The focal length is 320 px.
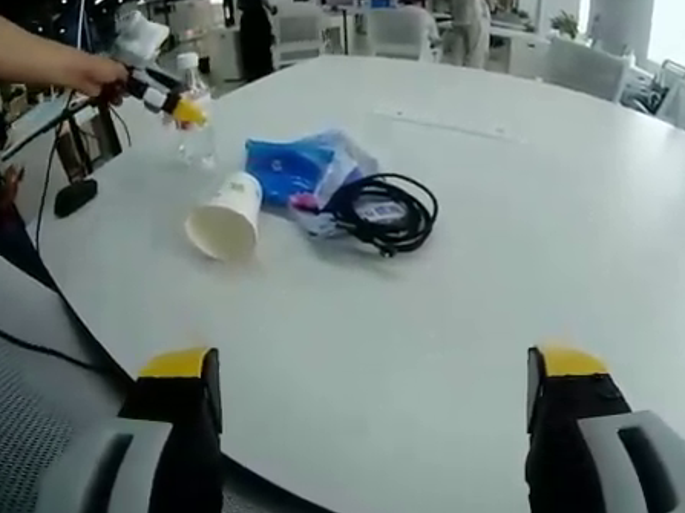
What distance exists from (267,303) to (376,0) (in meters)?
3.676

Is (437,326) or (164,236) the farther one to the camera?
(164,236)

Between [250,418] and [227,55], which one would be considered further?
[227,55]

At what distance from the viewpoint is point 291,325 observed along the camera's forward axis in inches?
10.20

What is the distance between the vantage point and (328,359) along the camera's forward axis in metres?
0.235

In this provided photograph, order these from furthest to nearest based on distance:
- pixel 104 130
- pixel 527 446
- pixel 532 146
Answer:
pixel 104 130
pixel 532 146
pixel 527 446

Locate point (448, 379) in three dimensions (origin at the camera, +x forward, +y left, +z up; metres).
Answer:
(0.213, -0.073, -0.091)

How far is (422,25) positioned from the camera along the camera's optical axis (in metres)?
1.927

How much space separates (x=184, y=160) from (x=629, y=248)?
0.672 m

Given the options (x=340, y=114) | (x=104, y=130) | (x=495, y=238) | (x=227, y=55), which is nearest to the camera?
(x=495, y=238)

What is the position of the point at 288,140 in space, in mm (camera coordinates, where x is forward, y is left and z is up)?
(514, 93, 193)

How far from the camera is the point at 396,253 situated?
0.306 meters

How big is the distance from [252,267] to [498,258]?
0.792ft

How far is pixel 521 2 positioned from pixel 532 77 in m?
3.184

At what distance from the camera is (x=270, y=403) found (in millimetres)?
210

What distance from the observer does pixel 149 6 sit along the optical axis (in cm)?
390.0

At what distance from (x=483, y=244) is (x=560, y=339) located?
129 millimetres

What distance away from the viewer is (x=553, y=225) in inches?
12.54

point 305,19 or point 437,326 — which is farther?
point 305,19

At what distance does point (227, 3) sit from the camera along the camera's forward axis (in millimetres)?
4228

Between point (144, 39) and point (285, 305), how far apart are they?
1.293 ft

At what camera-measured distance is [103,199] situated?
426 millimetres

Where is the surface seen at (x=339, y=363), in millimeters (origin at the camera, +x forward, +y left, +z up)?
(232, 3, -80)
